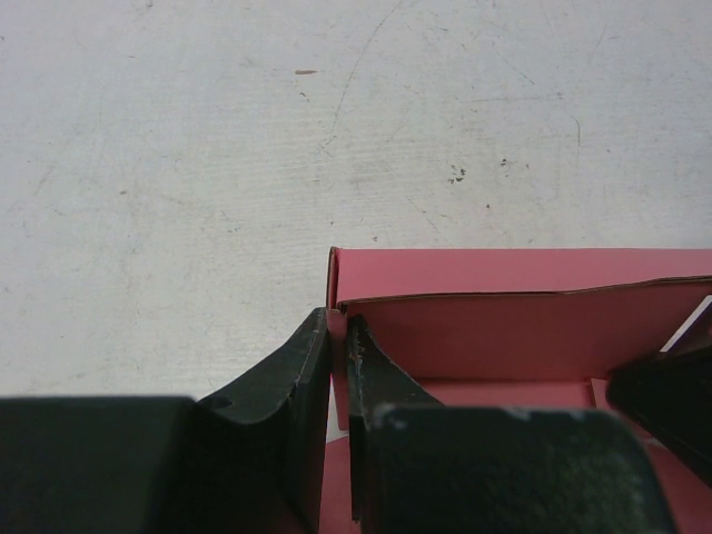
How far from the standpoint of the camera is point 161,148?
240 mm

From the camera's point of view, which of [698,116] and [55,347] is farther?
[698,116]

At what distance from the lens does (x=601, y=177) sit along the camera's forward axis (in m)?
0.221

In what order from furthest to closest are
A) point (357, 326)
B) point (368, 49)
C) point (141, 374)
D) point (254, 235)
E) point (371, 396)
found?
1. point (368, 49)
2. point (254, 235)
3. point (141, 374)
4. point (357, 326)
5. point (371, 396)

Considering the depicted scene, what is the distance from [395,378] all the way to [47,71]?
0.993ft

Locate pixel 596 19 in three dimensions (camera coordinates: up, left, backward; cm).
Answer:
(15.4, -14.9, -26.4)

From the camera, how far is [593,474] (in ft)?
0.099

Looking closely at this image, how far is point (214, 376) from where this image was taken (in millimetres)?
191

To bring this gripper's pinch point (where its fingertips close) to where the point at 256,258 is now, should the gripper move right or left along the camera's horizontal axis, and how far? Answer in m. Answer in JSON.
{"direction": "left", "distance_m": 0.042}

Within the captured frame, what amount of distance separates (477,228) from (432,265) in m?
0.100

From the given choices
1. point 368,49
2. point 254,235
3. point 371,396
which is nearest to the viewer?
point 371,396

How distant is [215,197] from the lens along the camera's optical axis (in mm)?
226

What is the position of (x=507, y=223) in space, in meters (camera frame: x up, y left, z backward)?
(0.024, -0.075, -0.213)

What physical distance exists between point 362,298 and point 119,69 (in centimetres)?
24.5

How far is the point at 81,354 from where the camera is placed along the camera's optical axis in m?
0.197

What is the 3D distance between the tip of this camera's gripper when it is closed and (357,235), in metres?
0.074

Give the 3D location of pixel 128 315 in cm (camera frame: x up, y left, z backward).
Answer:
(-2.0, 10.5, -20.3)

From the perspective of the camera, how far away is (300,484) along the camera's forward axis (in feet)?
0.200

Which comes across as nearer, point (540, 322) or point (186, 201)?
point (540, 322)

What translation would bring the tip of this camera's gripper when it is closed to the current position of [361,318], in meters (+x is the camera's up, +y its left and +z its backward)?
(0.003, -0.007, 0.016)

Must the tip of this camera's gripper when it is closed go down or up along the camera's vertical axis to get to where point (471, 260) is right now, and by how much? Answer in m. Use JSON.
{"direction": "up", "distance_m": 0.020}

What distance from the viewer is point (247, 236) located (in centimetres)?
21.7

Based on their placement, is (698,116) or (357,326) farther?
(698,116)

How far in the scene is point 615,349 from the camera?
15.1 centimetres

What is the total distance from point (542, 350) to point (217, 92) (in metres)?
0.221

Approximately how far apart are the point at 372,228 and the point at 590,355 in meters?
0.109
